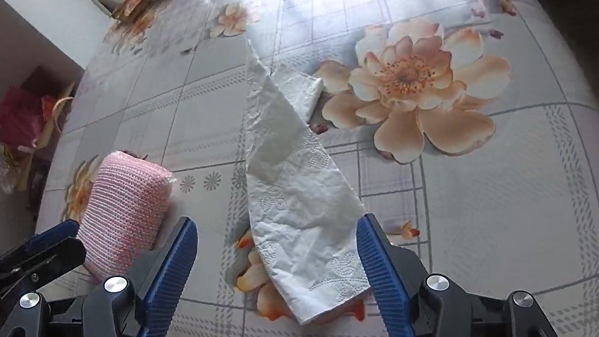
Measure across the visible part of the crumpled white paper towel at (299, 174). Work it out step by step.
True size ≈ 4.9 cm
Opposite edges: (247, 193), (334, 163)
Apparent size = √((334 - 247)² + (193 - 163)²) = 92 px
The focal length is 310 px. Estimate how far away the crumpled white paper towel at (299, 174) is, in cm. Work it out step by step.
Distance = focal length × true size / apparent size = 310 × 4.9 / 92 = 16.5 cm
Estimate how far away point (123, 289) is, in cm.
7.0
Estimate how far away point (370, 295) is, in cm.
12.6
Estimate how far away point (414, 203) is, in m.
0.137
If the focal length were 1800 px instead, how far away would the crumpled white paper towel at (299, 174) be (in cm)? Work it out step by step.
Distance = focal length × true size / apparent size = 1800 × 4.9 / 92 = 95.9 cm
